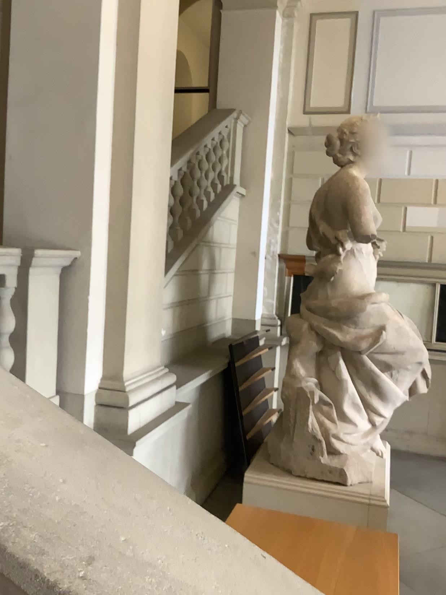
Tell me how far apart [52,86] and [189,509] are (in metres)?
2.92

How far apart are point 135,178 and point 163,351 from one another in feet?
4.03

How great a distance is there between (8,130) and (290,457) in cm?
331

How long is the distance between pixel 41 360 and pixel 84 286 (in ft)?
1.58

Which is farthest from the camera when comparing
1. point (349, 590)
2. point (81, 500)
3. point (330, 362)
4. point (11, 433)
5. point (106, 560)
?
point (330, 362)

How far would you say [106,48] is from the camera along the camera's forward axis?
3.12 metres

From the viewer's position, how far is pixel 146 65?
11.1 ft

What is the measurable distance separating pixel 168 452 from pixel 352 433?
1798 millimetres

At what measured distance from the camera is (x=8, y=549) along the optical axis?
0.58m

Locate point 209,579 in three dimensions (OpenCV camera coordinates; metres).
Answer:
(-0.02, 0.33, 0.68)

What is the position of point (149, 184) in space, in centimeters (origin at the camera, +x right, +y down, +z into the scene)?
(-45, -70, 358)

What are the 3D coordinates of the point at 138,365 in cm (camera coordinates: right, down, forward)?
(-53, 43, 366)

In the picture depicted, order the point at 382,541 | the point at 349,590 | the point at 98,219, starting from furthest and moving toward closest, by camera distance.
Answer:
the point at 98,219 > the point at 382,541 > the point at 349,590

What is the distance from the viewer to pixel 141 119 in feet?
11.3

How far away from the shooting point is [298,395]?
16.2 feet

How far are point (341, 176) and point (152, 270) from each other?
82.6 inches

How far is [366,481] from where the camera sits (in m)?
4.85

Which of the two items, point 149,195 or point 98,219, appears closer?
point 98,219

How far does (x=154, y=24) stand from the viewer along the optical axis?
335 cm

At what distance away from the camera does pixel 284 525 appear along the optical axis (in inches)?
110

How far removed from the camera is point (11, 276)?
2832mm

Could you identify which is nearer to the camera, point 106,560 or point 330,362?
point 106,560

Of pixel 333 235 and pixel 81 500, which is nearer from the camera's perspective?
pixel 81 500
